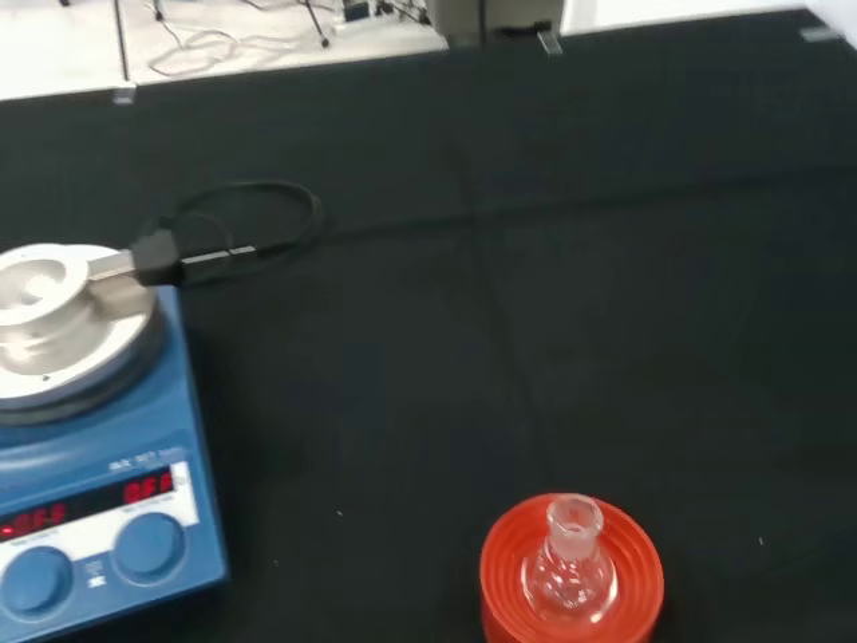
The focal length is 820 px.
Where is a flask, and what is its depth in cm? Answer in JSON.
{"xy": [572, 569], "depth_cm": 41.7}
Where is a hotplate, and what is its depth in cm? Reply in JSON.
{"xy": [87, 484], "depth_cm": 48.9}
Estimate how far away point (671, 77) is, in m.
0.910
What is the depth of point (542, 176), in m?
0.784
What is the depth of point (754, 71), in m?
0.908
